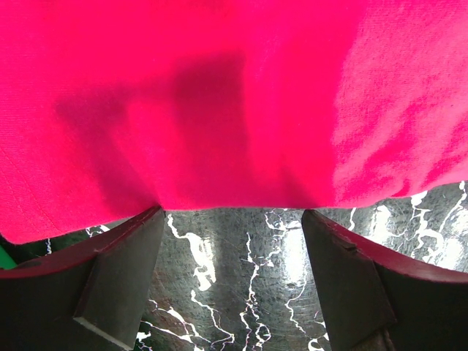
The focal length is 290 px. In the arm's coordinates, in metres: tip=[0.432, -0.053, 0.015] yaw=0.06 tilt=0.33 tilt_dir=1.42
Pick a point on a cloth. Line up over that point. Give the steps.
Cloth: at (140, 104)
Going straight down, the gripper lands at: (230, 210)
Error right in the picture: about -0.038 m
Error up in the picture: about 0.059 m
Picture right, in the arm's axes = (cos(yaw), sin(yaw)) = (cos(0.06), sin(0.06)) = (0.998, 0.060)
Picture up, in the arm's axes = (-sin(yaw), cos(yaw)) = (-0.060, 0.998)
Move = error right * picture right + error up * picture up = -0.038 * (0.998, 0.060) + 0.059 * (-0.060, 0.998) = (-0.041, 0.057) m
Target = tip + move = (0.432, -0.053) + (-0.041, 0.057) = (0.391, 0.004) m
Distance to move = sqrt((-0.041)^2 + 0.057^2) = 0.070 m
Lined up already (within 0.02 m)? 0.070 >= 0.02, so no
